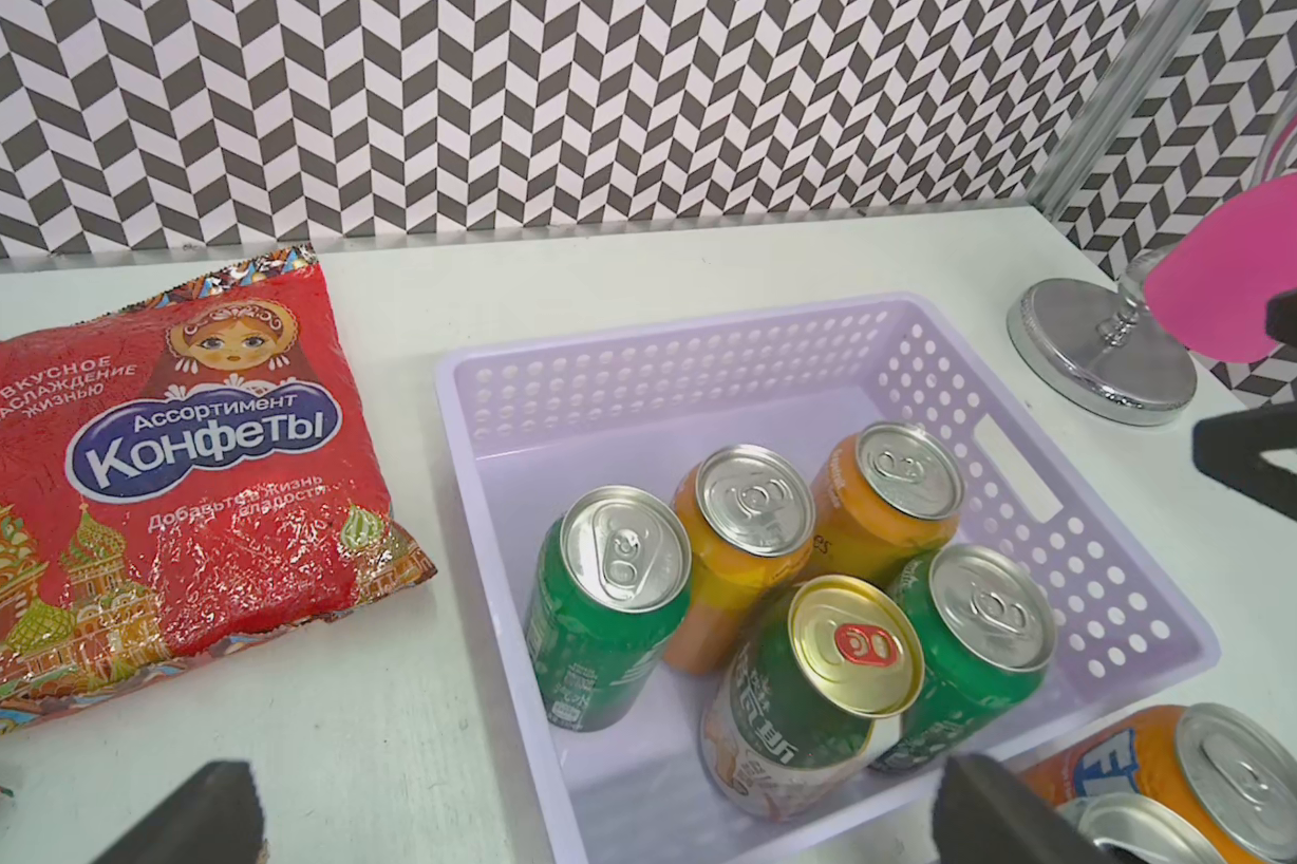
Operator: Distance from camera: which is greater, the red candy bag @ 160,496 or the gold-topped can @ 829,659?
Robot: the red candy bag
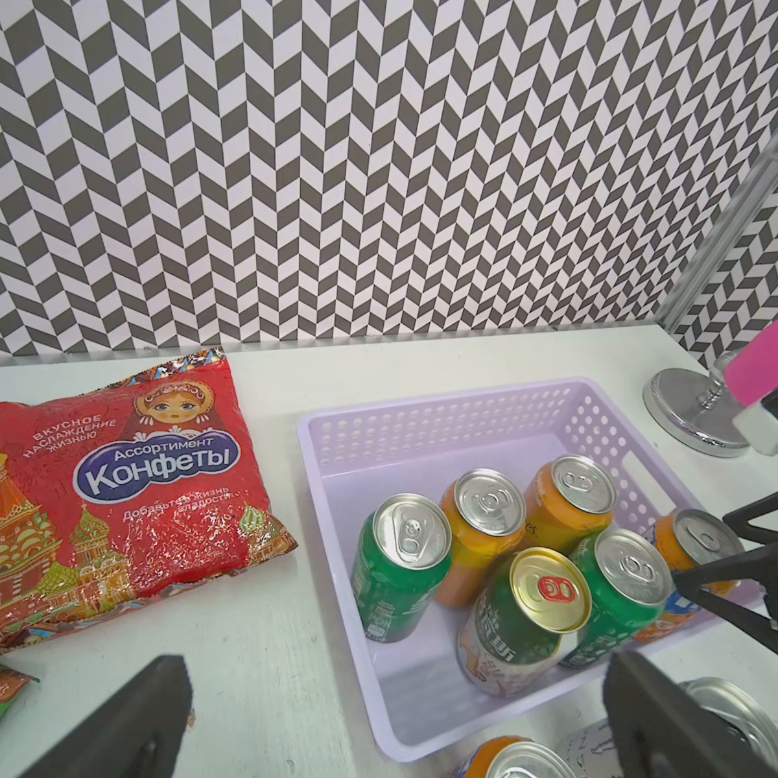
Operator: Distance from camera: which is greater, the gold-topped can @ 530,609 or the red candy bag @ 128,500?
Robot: the red candy bag
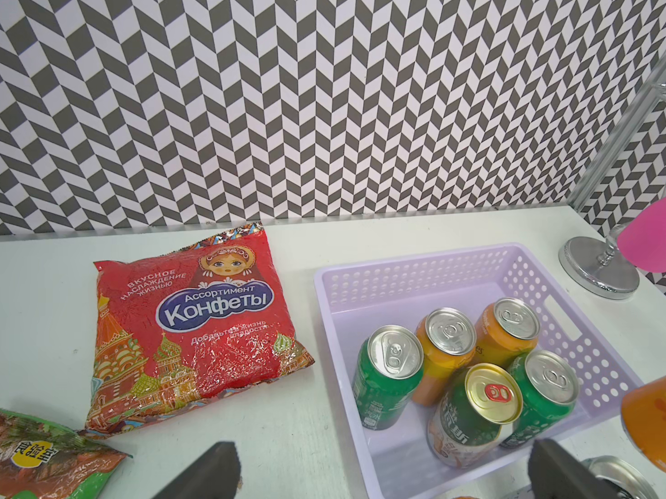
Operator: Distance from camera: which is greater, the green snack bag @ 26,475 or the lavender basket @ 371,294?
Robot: the lavender basket
